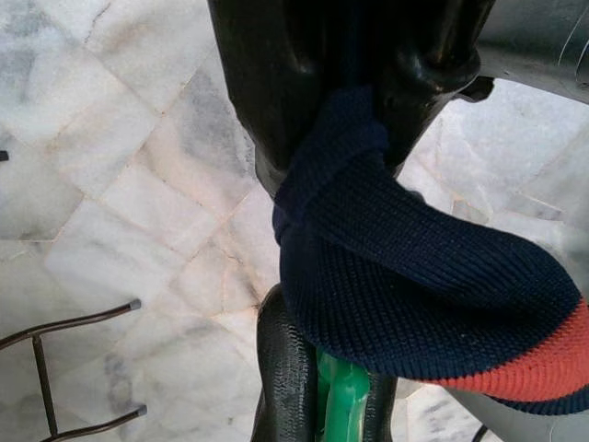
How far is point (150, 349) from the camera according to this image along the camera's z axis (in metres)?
1.020

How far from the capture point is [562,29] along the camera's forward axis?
225 millimetres

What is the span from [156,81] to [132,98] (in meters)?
0.064

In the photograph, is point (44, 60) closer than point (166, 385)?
Yes

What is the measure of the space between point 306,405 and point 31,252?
3.381ft

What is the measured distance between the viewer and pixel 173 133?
767 mm

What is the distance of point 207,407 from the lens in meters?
1.124

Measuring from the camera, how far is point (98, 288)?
92.9 centimetres

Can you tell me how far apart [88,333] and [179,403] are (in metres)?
0.346

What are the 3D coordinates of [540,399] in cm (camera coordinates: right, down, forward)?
(3.9, 2.7, 5.8)

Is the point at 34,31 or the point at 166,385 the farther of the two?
the point at 166,385

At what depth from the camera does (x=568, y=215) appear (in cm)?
81.1

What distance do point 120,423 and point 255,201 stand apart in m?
0.791

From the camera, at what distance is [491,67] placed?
0.294m

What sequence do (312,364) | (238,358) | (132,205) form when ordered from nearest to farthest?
(312,364)
(132,205)
(238,358)

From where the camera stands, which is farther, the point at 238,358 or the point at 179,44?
the point at 238,358

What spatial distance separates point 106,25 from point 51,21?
0.343 ft

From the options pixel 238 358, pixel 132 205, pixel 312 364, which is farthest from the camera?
pixel 238 358

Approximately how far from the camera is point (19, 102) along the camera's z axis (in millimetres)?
750

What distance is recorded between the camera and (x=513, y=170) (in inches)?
30.35

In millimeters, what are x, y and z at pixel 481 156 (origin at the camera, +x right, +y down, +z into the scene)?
(389, -148, 759)

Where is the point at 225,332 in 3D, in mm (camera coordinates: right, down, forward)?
(-190, 288, 1001)

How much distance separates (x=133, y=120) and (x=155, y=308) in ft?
1.573
